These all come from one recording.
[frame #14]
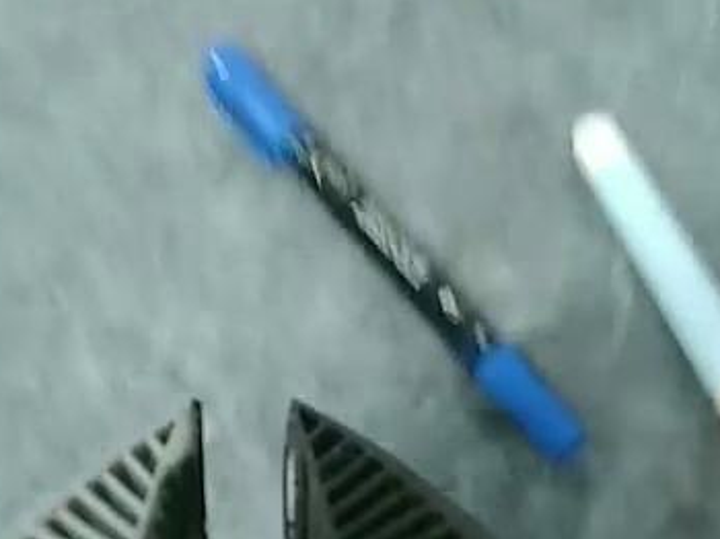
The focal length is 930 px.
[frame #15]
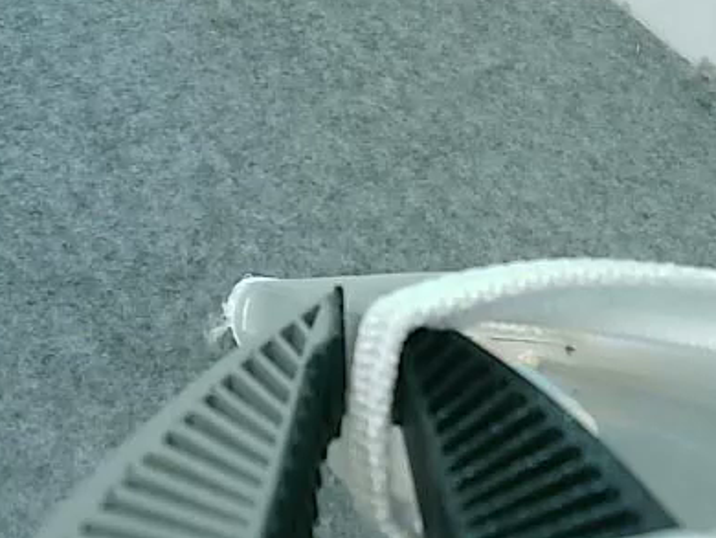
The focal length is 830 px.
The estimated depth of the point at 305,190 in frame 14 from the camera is 228 millimetres.
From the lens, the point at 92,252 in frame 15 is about 379 millimetres away.
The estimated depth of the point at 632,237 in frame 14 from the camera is 207 millimetres.
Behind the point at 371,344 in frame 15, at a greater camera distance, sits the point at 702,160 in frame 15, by 352 millimetres.
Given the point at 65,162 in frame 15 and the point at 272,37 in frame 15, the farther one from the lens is the point at 272,37 in frame 15.
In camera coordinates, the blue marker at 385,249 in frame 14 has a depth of 212 millimetres.
